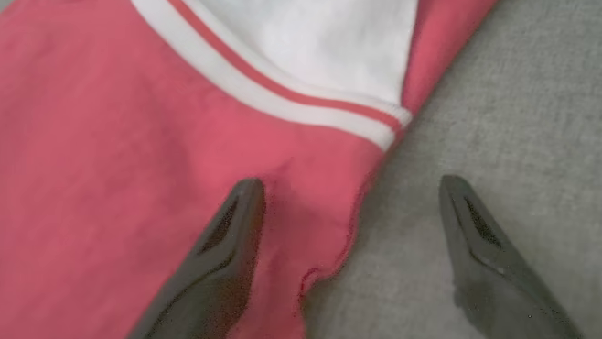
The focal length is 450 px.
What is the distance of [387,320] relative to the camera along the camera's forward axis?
0.278ft

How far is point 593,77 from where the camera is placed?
97 millimetres

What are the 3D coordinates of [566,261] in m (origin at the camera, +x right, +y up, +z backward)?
(0.048, -0.017, -0.077)

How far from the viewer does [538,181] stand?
8.8cm

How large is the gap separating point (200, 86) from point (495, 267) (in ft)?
0.32

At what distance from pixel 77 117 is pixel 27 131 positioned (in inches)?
0.81

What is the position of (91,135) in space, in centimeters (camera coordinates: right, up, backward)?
(-6.0, 1.0, -13.3)

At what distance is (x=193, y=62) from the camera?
0.14 metres

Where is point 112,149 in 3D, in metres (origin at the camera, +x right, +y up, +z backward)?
(-0.052, 0.006, -0.128)

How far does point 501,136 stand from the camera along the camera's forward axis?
3.85 inches

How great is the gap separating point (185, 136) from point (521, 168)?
8.8cm

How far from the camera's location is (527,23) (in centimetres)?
11.6

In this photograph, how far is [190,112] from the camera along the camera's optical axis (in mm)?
131

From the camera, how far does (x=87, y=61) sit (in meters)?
0.16

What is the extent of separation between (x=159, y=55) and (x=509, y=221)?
112 mm

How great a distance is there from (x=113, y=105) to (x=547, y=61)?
0.12 meters

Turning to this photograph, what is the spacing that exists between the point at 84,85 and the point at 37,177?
33 mm

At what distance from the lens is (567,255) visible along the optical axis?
78 millimetres
